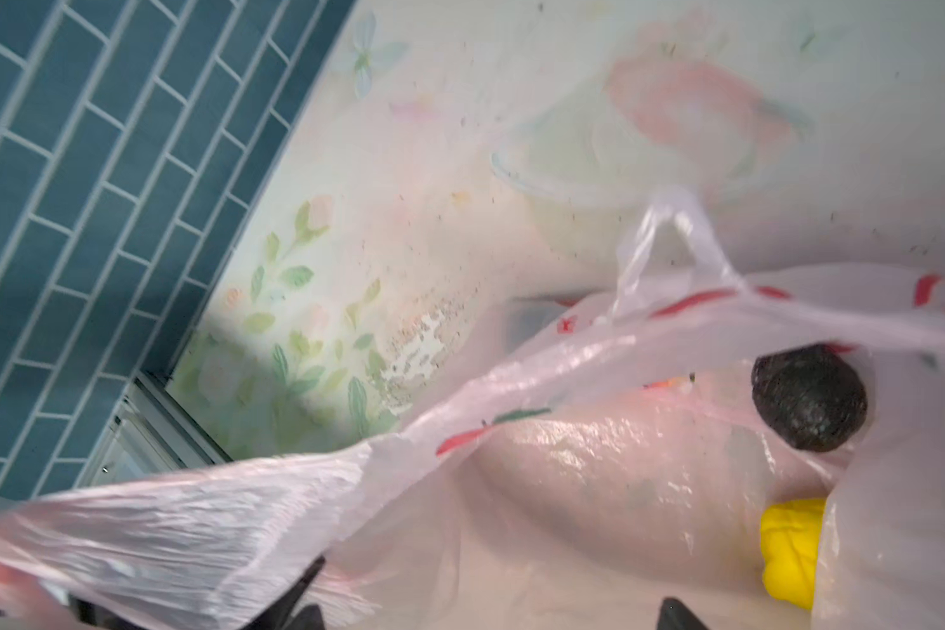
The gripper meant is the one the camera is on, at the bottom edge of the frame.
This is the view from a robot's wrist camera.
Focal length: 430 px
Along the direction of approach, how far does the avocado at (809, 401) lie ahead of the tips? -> around 18.0 centimetres
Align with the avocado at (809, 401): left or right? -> right
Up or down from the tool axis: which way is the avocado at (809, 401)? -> down
